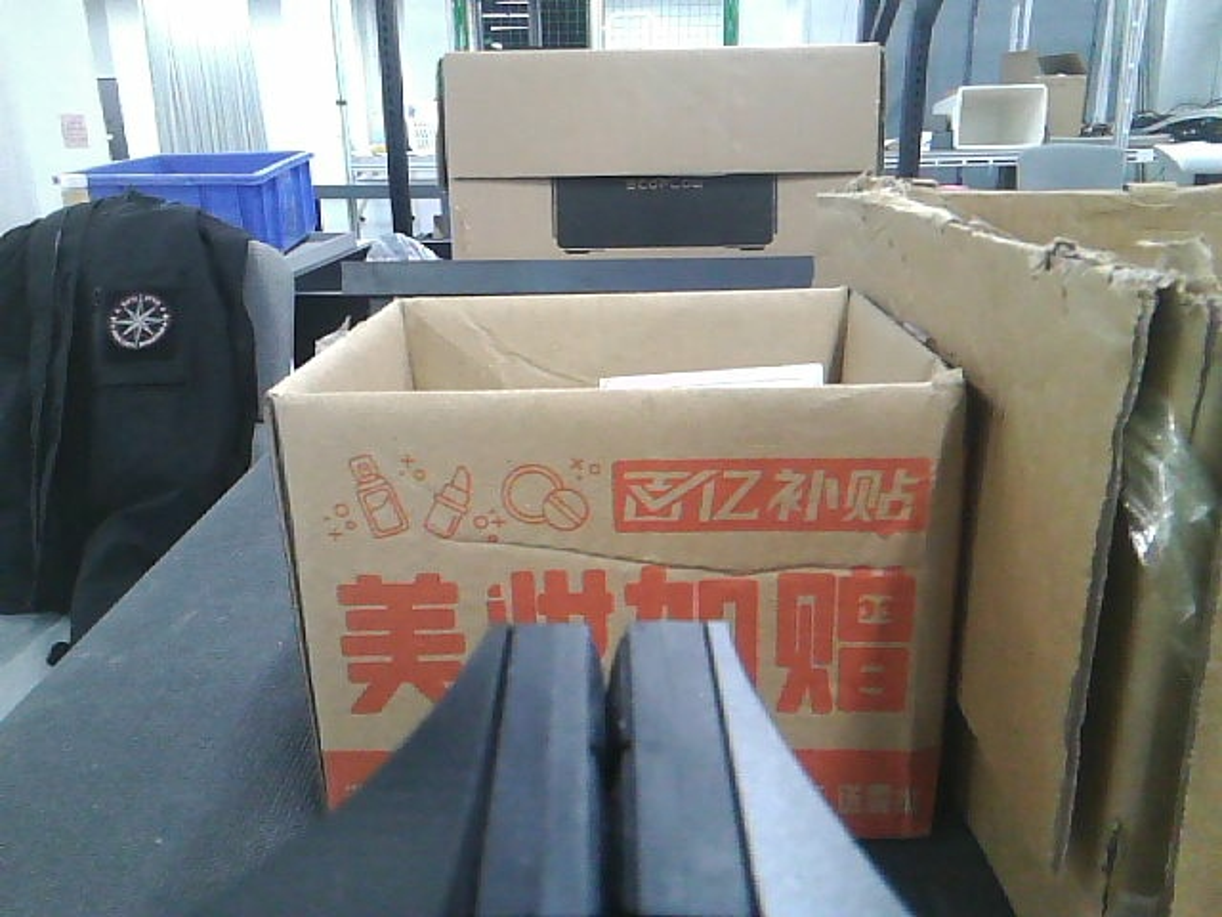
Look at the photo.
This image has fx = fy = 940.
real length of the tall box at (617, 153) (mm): 487
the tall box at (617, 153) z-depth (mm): 1029
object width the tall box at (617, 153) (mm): 216
